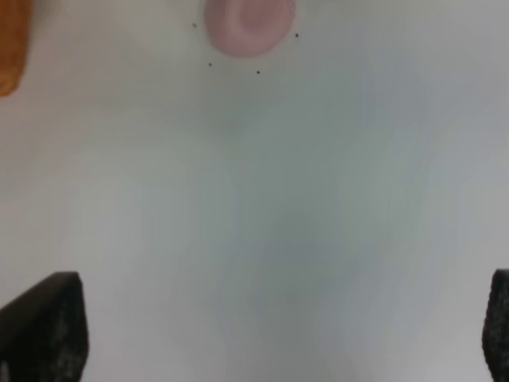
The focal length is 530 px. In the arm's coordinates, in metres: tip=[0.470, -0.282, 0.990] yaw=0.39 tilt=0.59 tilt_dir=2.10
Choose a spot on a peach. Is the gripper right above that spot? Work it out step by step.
Peach: at (248, 10)
Where the gripper would land: (294, 284)
Gap right in the picture: about -0.029 m
Gap up in the picture: about 0.183 m
Picture right, in the arm's axes = (cos(yaw), sin(yaw)) = (cos(0.39), sin(0.39)) = (0.925, 0.380)
Picture up, in the arm's axes = (-sin(yaw), cos(yaw)) = (-0.380, 0.925)
Move = gap right * picture right + gap up * picture up = -0.029 * (0.925, 0.380) + 0.183 * (-0.380, 0.925) = (-0.096, 0.158) m
New position = tip + move = (0.470, -0.282) + (-0.096, 0.158) = (0.374, -0.124) m
Length of the move = sqrt((-0.096)^2 + 0.158^2) = 0.185 m
Lined up (within 0.02 m)? 0.185 >= 0.02, so no
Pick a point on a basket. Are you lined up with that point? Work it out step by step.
Basket: at (4, 32)
Where the gripper would land: (294, 284)
Gap right in the picture: about -0.175 m
Gap up in the picture: about 0.153 m
Picture right, in the arm's axes = (cos(yaw), sin(yaw)) = (cos(0.39), sin(0.39)) = (0.925, 0.380)
Picture up, in the arm's axes = (-sin(yaw), cos(yaw)) = (-0.380, 0.925)
Move = gap right * picture right + gap up * picture up = -0.175 * (0.925, 0.380) + 0.153 * (-0.380, 0.925) = (-0.220, 0.075) m
New position = tip + move = (0.470, -0.282) + (-0.220, 0.075) = (0.250, -0.207) m
Length of the move = sqrt((-0.220)^2 + 0.075^2) = 0.232 m
Lined up (within 0.02 m)? 0.232 >= 0.02, so no
